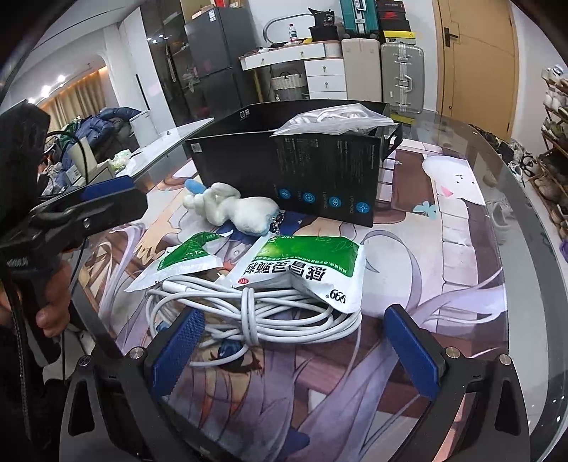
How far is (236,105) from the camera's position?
1.905 meters

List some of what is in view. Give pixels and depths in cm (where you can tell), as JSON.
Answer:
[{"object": "round glass table", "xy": [525, 284]}, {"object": "bundled white cable", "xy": [256, 313]}, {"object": "black box", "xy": [320, 167], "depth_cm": 14.8}, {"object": "white plush toy", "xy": [234, 210], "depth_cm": 17.4}]

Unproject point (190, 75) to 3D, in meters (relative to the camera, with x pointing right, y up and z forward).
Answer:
(-1.263, 2.064, 1.792)

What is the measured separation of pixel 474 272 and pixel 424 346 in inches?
4.15

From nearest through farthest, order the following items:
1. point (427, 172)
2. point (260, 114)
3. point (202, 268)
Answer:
point (202, 268)
point (427, 172)
point (260, 114)

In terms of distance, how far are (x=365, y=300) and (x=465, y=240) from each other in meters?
0.110

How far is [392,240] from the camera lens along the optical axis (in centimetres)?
15.7

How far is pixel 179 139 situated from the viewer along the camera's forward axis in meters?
0.846

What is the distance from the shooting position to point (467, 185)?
19.3cm

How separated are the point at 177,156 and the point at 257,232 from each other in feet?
1.183

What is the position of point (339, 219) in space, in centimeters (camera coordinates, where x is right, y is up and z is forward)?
(3.6, 2.3, 17.8)

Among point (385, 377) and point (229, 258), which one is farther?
point (229, 258)

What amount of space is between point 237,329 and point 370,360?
0.249 ft

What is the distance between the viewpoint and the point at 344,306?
0.107 metres

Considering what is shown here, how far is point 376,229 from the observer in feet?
0.546

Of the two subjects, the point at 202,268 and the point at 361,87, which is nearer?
the point at 202,268

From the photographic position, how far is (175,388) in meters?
0.100

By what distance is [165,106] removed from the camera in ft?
7.339
